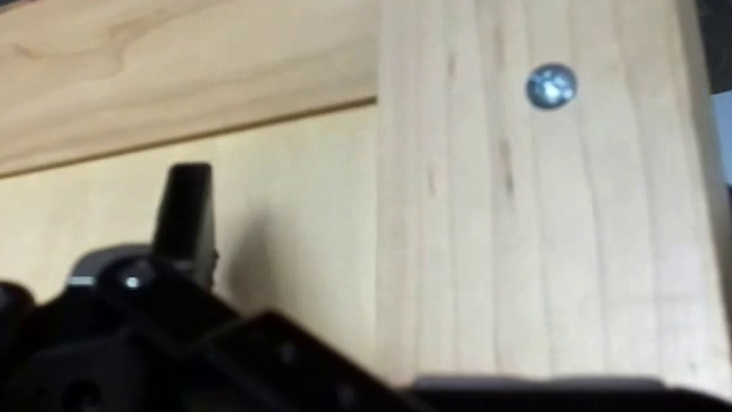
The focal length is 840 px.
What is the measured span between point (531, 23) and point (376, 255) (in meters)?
0.05

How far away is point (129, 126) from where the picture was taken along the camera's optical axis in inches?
7.37

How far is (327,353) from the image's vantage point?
0.09 m

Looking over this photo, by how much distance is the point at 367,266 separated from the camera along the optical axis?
14.9cm

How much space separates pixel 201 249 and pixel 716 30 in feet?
3.84

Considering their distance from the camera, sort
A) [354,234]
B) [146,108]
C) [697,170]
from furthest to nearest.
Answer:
1. [146,108]
2. [354,234]
3. [697,170]

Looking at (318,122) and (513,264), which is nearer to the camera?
(513,264)

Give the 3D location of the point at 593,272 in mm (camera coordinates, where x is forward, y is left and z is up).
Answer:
(128, -33, -9)

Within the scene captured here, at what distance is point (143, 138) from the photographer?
183 millimetres

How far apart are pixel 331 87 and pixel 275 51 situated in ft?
0.06

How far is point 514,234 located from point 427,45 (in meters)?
0.04

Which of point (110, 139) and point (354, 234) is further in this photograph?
point (110, 139)

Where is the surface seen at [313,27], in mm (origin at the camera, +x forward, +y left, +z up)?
(170, 11, 37)

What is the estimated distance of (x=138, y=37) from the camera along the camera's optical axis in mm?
195

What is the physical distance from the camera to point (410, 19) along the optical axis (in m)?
0.16

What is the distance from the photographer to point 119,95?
0.19 metres

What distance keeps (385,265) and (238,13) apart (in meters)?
0.07

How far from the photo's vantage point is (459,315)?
13.6 cm

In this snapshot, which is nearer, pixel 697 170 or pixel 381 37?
pixel 697 170

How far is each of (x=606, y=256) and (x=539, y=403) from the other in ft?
0.12

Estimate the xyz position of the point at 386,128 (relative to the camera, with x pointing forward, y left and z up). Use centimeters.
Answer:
(15.4, -0.4, 1.4)

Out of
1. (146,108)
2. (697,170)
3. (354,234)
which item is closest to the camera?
(697,170)

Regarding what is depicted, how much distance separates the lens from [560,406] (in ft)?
0.32
